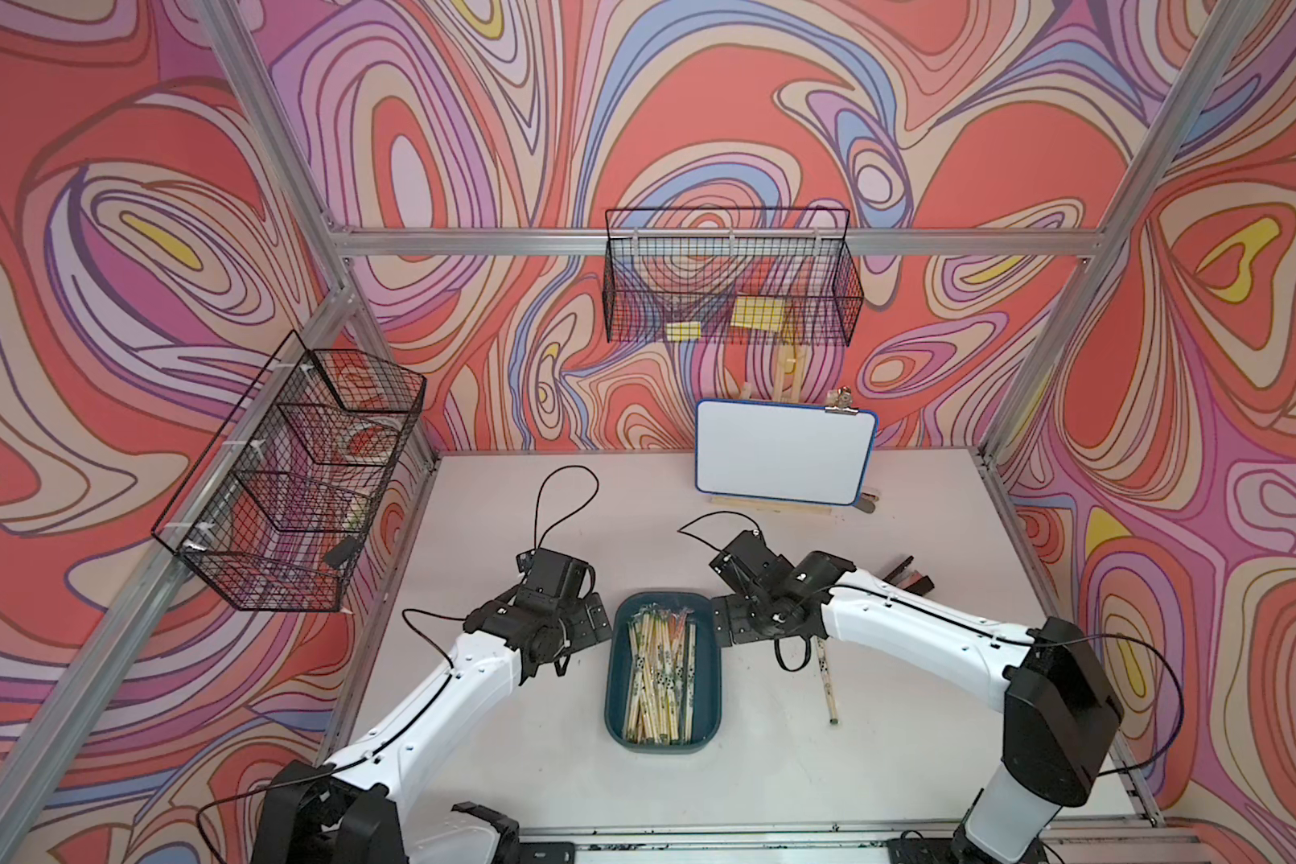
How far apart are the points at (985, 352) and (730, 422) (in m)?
0.517
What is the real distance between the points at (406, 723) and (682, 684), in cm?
48.9
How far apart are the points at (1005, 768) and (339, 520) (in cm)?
80.7
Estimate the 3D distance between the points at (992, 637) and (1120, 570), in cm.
58.2
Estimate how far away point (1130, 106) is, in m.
0.791
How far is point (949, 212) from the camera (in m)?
0.908
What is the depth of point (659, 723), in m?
0.837
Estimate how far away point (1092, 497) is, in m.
0.954
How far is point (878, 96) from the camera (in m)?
0.794
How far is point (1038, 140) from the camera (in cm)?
81.9
